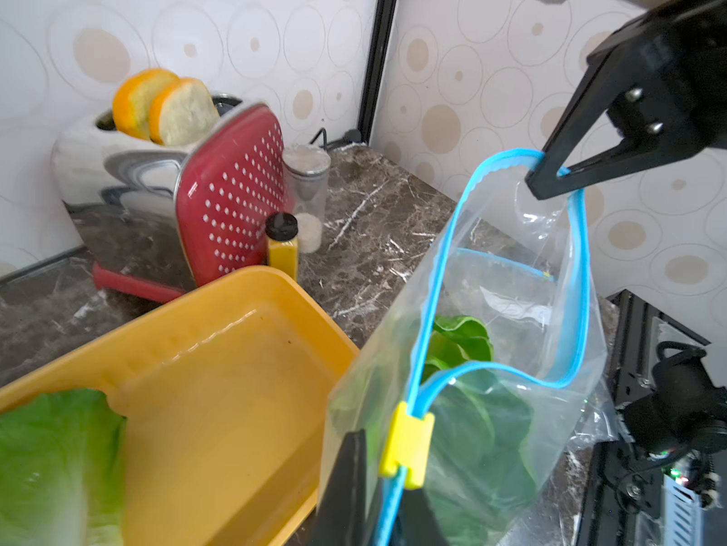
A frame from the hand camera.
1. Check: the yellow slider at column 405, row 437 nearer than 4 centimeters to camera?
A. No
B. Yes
A
